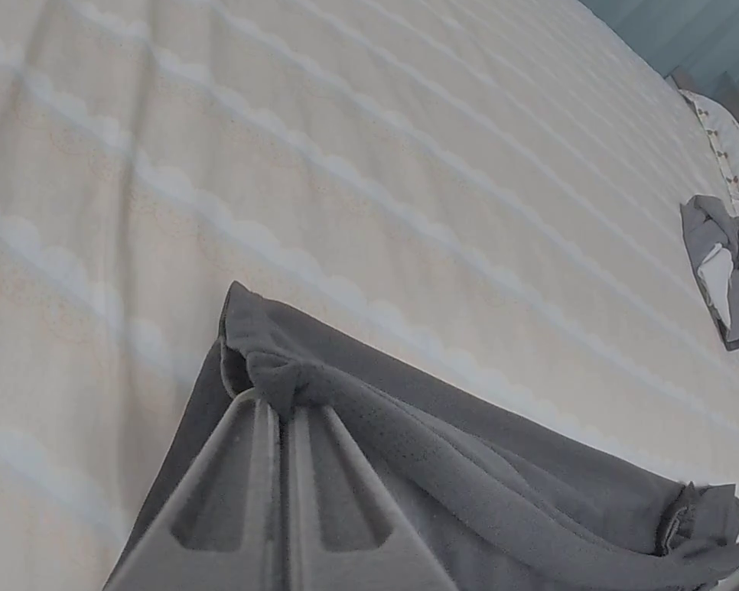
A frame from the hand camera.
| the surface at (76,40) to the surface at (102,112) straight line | 6.5 cm. |
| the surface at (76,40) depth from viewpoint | 16.8 cm. |
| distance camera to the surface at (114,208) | 16.6 cm. |
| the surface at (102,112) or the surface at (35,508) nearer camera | The surface at (35,508). |
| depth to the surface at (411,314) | 24.2 cm. |
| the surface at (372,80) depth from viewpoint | 29.5 cm. |
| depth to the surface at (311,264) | 21.8 cm. |
